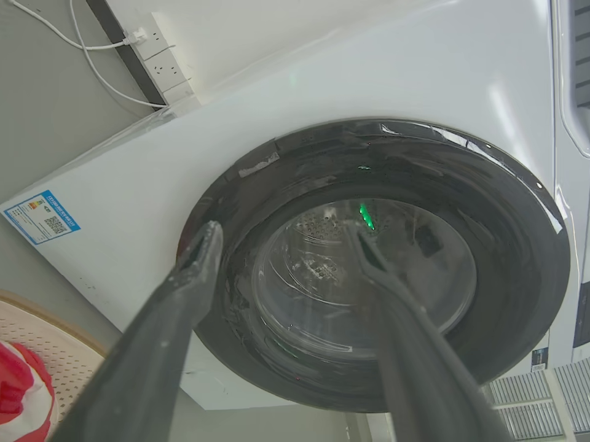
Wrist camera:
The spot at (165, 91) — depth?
93.4 cm
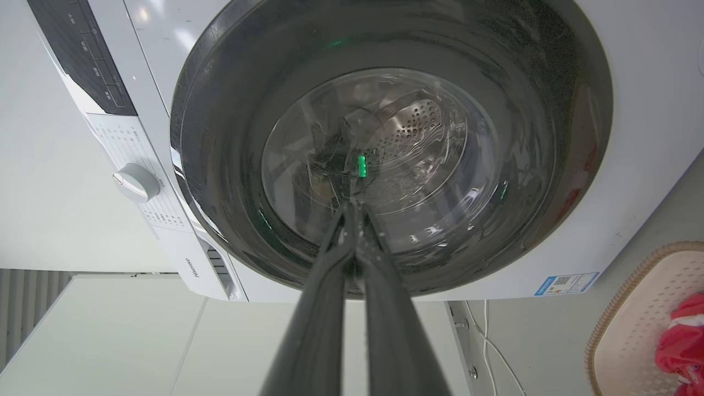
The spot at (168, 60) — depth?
28.4 cm
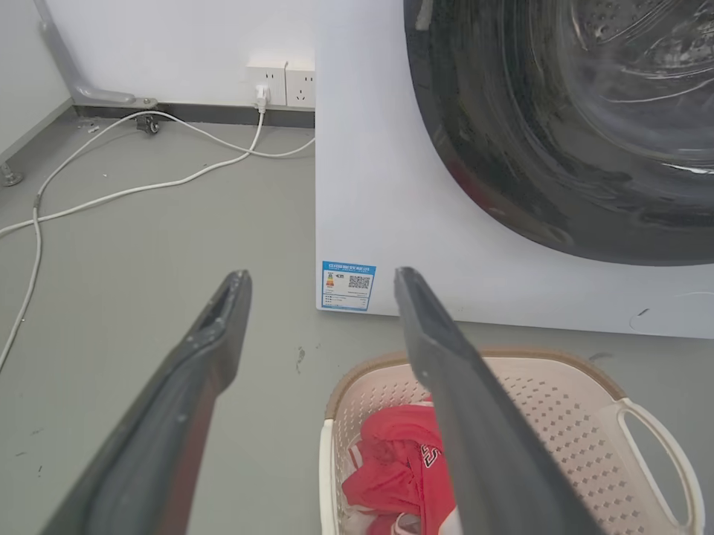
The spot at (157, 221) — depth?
73.9 cm
